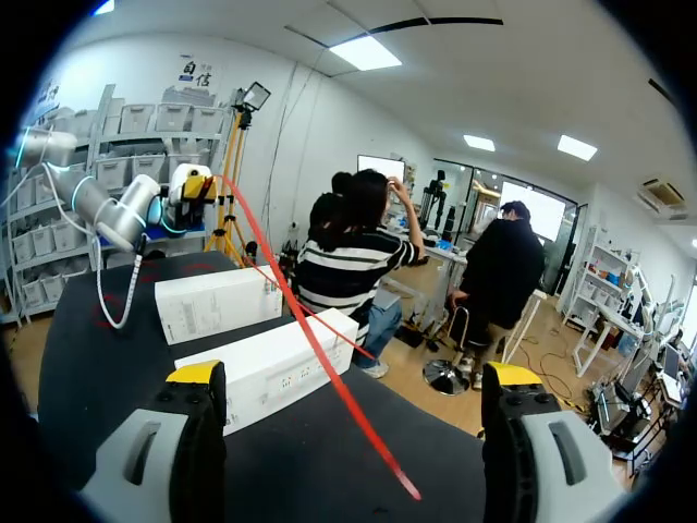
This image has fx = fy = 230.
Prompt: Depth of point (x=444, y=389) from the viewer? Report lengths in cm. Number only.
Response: 129.2

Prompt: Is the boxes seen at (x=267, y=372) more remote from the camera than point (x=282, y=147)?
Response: no

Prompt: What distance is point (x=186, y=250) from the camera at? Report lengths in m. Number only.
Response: 1.850

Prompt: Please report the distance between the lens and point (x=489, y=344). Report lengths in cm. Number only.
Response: 115.8

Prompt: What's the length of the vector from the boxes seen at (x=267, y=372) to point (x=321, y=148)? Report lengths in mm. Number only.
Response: 3187

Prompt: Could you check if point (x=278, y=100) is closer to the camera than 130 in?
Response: yes

